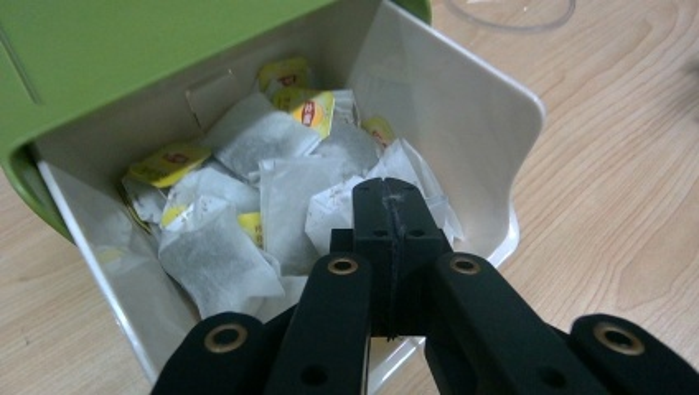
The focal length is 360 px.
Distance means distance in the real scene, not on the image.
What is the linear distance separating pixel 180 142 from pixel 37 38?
68 millimetres

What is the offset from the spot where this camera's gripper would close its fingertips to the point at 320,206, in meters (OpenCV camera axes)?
(-0.022, -0.003, 0.038)

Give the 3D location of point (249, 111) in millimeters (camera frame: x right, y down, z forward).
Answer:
(-47, -42, 172)

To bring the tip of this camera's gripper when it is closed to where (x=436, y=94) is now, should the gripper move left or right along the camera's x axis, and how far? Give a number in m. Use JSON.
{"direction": "right", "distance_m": 0.026}

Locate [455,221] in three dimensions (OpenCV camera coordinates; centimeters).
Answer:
(5.3, 1.2, 17.5)

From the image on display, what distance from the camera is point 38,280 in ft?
0.685

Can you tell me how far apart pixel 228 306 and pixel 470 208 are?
11.5cm

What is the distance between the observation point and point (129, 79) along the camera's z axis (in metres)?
0.102

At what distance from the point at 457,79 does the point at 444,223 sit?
2.60 inches

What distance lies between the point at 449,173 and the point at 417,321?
0.321ft

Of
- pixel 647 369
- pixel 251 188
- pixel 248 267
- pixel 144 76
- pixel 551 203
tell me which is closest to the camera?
pixel 647 369

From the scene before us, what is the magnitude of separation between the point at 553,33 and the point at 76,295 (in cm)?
42.5

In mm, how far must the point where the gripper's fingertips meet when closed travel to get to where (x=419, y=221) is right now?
24

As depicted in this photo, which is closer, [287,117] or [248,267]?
[248,267]

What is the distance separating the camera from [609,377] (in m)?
0.050

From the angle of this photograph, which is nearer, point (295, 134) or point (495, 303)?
point (495, 303)

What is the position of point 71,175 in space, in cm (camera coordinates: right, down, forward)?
(-8.9, -0.7, 11.4)

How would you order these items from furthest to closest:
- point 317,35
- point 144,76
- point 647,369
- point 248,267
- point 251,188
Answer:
point 317,35
point 251,188
point 248,267
point 144,76
point 647,369

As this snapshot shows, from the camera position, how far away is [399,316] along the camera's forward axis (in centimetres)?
8.6

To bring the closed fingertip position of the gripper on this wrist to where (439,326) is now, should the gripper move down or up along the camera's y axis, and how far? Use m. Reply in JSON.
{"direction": "down", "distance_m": 0.021}

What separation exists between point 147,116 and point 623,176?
0.290 m

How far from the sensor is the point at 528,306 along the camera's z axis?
6.2 centimetres

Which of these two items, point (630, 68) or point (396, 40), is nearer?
point (396, 40)

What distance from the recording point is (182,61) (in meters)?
0.106

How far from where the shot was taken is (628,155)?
250 mm

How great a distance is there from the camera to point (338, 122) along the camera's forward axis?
0.626ft

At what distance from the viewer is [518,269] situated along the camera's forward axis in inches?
8.10
